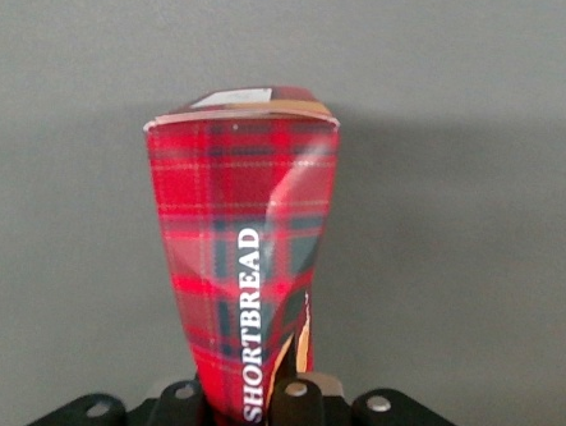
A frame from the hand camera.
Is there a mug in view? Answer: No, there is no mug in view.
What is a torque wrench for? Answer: A torque wrench is used to tighten a nut or bolt to a set torque.
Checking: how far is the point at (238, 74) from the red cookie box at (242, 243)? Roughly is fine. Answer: The distance is about 161 mm.
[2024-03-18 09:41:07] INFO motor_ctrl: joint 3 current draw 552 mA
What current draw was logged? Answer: The logged current draw was 552 mA.
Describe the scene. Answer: A red tartan shortbread package stands upright between dark gripper fingers at the bottom of the view. Its sides look creased, and a white label is on its top. Behind it is a plain grey surface with a soft shadow to the right.
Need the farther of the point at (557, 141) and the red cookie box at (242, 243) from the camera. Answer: The point at (557, 141) is farther.
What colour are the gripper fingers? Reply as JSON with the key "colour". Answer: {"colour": "black"}
